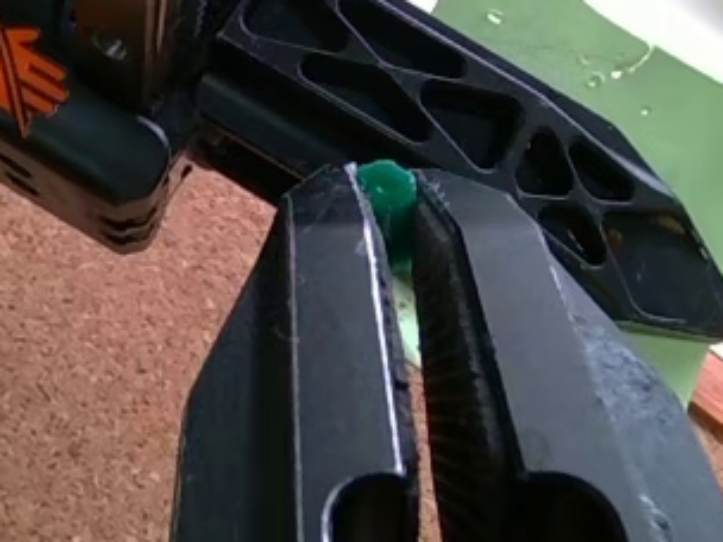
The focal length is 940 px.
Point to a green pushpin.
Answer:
(384, 198)

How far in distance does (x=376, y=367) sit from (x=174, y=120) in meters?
0.050

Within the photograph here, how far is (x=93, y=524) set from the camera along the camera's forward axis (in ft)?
0.565

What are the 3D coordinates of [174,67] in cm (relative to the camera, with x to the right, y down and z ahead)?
(-2.1, -2.3, 10.1)

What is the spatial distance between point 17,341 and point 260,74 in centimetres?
10.9

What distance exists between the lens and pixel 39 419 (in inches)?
7.10

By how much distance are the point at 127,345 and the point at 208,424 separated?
0.135 meters

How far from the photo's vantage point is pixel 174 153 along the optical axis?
105 millimetres

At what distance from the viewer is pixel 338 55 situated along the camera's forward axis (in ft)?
0.351

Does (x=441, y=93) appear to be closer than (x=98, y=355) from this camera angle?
Yes

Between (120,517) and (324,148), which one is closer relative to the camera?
(324,148)

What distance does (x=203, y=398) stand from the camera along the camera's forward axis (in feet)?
0.225

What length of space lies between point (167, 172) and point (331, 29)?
1.01 inches

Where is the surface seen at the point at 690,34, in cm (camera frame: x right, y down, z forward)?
(11.8, -8.5, 34.0)

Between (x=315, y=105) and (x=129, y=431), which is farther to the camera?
(x=129, y=431)

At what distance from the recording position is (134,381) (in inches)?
7.55

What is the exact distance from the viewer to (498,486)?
0.063 m

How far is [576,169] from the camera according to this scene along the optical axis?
0.385 feet
